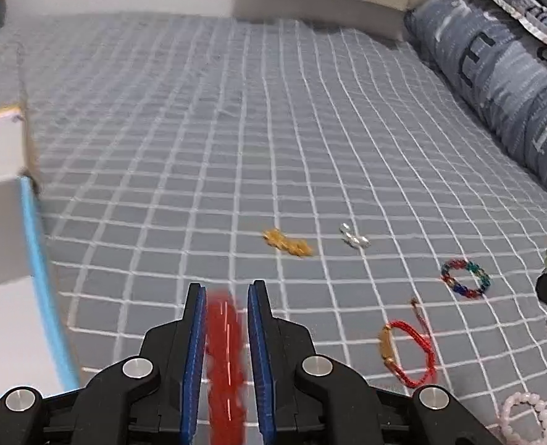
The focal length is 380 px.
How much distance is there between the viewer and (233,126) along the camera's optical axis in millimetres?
646

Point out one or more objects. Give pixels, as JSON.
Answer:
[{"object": "red cord bracelet", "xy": [407, 351]}, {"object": "pink bead bracelet", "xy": [526, 420]}]

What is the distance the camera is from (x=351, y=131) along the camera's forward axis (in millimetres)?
706

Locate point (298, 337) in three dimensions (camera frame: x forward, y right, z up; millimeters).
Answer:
(92, 7, -29)

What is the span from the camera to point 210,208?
45.8cm

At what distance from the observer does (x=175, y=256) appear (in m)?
0.39

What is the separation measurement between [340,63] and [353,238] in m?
0.69

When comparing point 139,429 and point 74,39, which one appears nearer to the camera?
point 139,429

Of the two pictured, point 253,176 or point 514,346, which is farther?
point 253,176

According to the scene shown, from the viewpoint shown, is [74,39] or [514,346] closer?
[514,346]

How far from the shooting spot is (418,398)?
0.222 feet

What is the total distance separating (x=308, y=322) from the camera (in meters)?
0.34

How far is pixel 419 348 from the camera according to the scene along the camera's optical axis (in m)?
0.34

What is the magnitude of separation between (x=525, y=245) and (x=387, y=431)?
541 mm

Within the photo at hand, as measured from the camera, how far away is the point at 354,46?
104.4 cm

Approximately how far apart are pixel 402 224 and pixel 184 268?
0.29 m

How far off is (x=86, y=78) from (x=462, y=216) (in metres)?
0.81

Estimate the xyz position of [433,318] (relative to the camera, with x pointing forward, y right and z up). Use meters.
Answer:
(0.368, 0.171, -0.101)
